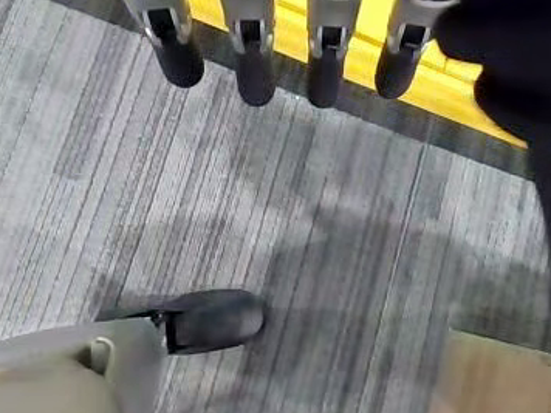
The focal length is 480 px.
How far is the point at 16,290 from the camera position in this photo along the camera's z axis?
0.538 m

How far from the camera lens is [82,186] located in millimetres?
562

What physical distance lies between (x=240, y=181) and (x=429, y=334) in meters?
0.304

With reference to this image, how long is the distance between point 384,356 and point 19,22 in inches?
23.09

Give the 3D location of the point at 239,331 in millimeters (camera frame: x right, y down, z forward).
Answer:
(-41, 147, 549)

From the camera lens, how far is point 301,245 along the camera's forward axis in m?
0.581

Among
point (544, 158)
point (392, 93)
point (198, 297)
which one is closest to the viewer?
point (544, 158)

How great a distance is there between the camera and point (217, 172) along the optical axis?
1.903 ft

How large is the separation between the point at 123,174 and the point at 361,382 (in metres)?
0.379

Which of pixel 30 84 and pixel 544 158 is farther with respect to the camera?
pixel 30 84

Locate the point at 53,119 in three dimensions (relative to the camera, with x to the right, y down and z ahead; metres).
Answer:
(-0.253, -0.098, 0.569)

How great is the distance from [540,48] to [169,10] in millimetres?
101

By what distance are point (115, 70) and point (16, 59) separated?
0.360ft

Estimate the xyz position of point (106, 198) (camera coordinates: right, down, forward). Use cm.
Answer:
(-19.4, -0.7, 56.2)

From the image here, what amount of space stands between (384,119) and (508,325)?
0.312 metres

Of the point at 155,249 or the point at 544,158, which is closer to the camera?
the point at 544,158

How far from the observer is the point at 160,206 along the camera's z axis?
567 mm

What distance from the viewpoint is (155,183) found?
1.871ft

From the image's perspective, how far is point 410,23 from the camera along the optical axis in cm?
13.7

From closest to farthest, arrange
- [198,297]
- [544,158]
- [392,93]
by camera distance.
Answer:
[544,158] < [392,93] < [198,297]

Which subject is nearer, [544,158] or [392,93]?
[544,158]

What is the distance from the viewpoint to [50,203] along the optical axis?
556mm

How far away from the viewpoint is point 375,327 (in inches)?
22.84
